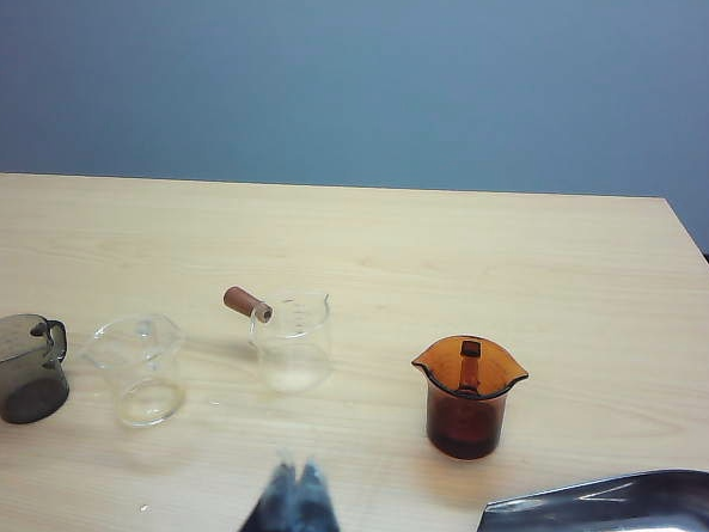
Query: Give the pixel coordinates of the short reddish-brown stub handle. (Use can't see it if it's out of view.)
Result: (249,305)
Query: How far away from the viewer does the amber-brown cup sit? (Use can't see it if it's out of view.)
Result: 33cm.
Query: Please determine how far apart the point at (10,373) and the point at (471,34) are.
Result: 72cm.
